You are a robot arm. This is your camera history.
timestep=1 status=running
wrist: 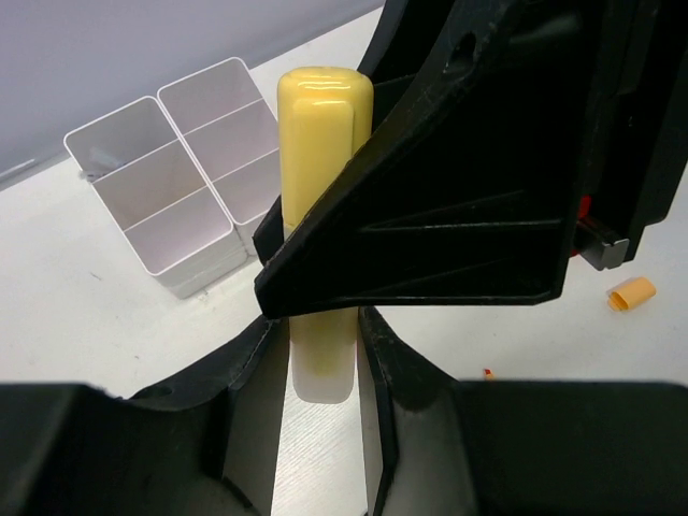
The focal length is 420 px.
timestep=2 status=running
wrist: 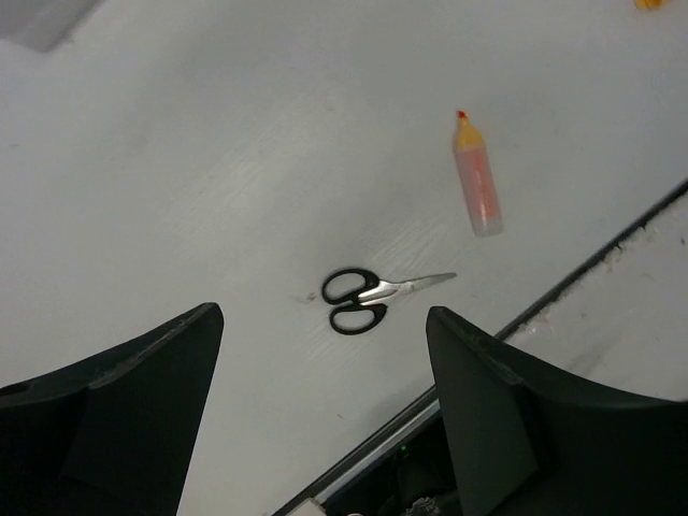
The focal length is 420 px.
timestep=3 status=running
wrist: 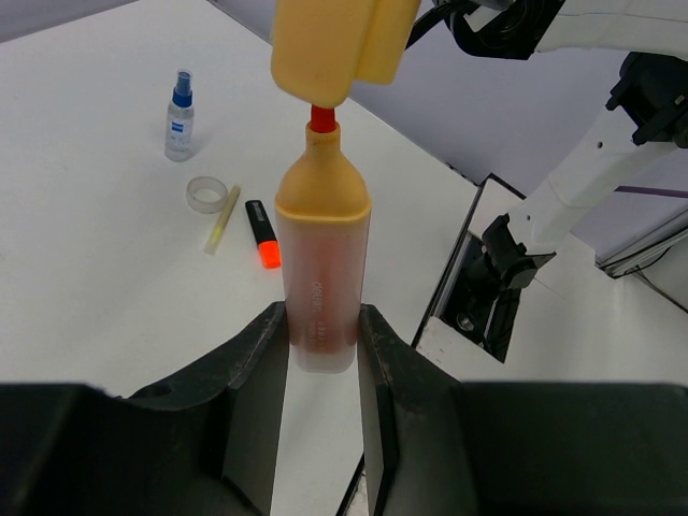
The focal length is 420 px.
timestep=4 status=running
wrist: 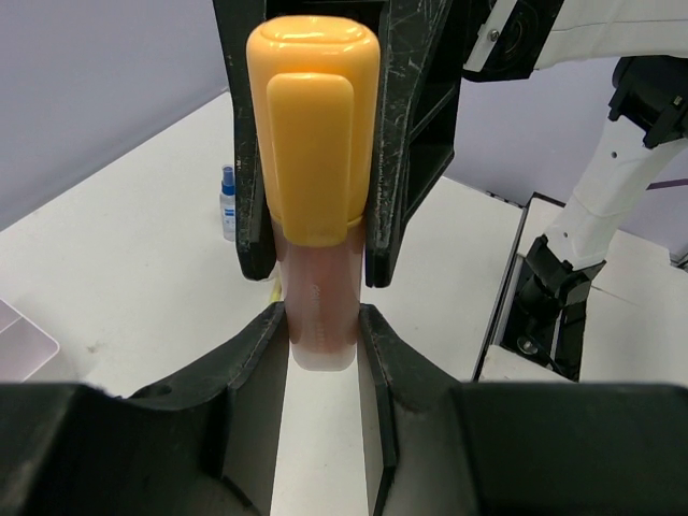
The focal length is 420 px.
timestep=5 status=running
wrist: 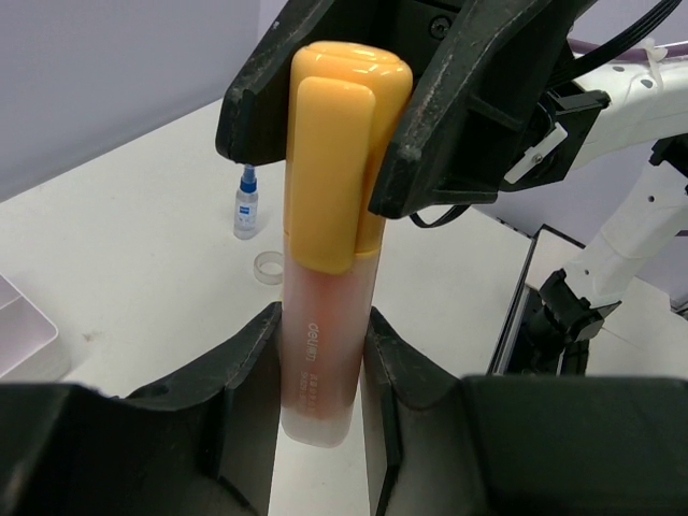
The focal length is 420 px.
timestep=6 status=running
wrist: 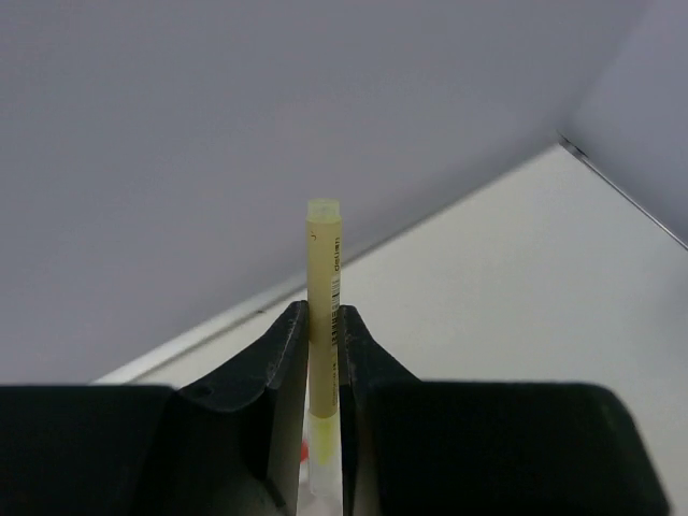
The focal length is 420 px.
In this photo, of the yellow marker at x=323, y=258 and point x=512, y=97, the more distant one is point x=512, y=97.
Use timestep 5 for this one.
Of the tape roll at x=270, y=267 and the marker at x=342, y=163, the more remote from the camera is the tape roll.
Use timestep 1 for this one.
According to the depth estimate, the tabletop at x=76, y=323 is 0.460 m from the camera.
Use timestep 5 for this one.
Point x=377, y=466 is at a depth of 0.079 m.
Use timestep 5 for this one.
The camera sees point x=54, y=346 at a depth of 0.417 m.
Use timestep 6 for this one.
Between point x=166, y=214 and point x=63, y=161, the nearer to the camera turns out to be point x=63, y=161.
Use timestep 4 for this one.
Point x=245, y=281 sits 0.619 m from the camera.
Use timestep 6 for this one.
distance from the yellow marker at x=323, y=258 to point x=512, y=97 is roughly 0.522 m
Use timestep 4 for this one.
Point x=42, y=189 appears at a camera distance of 0.686 m.
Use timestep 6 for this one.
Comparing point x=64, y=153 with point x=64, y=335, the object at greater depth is point x=64, y=335.
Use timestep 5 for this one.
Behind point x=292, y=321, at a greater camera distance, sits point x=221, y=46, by 0.737 m.
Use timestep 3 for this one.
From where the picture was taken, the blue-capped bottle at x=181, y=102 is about 0.509 m away.
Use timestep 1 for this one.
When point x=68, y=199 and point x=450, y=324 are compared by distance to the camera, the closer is point x=450, y=324.
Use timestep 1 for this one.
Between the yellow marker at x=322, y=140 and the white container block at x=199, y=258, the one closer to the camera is the yellow marker.
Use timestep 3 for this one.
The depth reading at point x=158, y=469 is 0.051 m.
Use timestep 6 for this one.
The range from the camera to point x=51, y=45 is 0.189 m.
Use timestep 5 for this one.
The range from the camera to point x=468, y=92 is 0.088 m.
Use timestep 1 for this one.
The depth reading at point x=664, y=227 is 0.486 m.
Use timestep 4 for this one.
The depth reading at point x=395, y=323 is 0.606 m.
